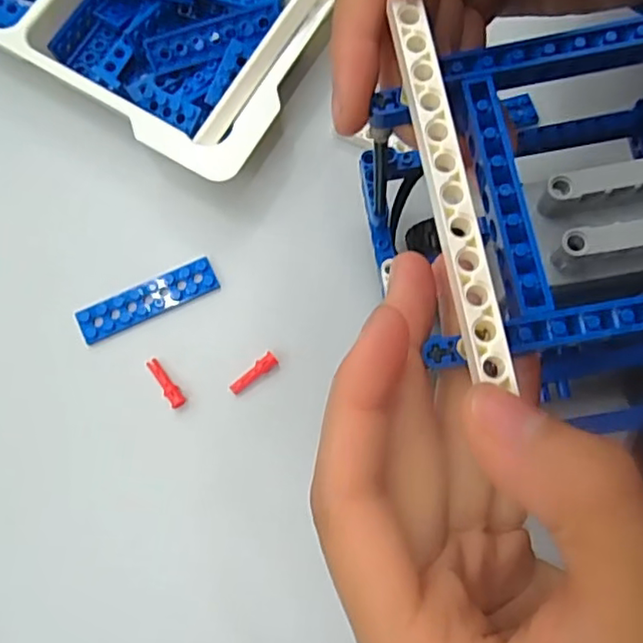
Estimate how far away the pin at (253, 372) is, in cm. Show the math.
Edges: (231, 392), (275, 356)
Physical span ≈ 2.5 cm
Span in the image = √((275 - 231)² + (392 - 356)²) = 57 px
Focal length ≈ 610 px
Depth = focal length × physical span / span in the image = 610 × 2.5 / 57 = 26.8 cm
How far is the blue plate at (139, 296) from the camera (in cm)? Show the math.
Edges: (79, 330), (214, 270)
Physical span ≈ 6.7 cm
Span in the image = √((214 - 79)² + (330 - 270)²) = 148 px
Depth = focal length × physical span / span in the image = 610 × 6.7 / 148 = 27.6 cm
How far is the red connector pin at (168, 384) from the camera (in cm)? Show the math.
Edges: (149, 359), (181, 407)
Physical span ≈ 2.5 cm
Span in the image = √((181 - 149)² + (407 - 359)²) = 58 px
Depth = focal length × physical span / span in the image = 610 × 2.5 / 58 = 26.3 cm
